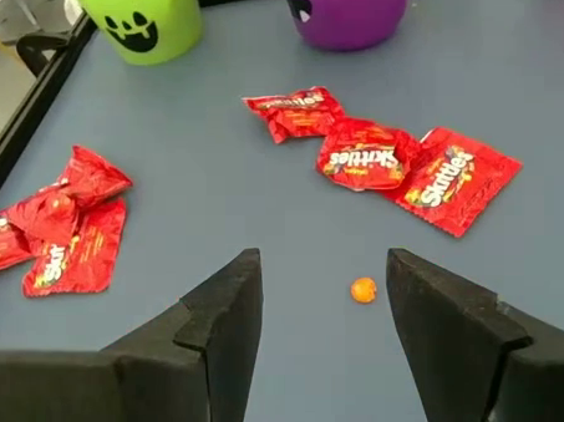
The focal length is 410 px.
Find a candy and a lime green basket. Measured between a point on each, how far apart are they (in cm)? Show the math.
Candy: at (300, 113), depth ≈ 34.7 cm
Lime green basket: at (142, 8), depth ≈ 42.2 cm
Difference across the image ≈ 20.9 cm
Depth difference = 42.2 - 34.7 = 7.5 cm
Straight-line distance = √(difference across the image² + depth difference²) = √(20.9² + 7.5²) = 22.2 cm
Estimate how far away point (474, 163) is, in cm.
29.8
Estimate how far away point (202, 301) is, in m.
0.07
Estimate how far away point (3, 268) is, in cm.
32.6
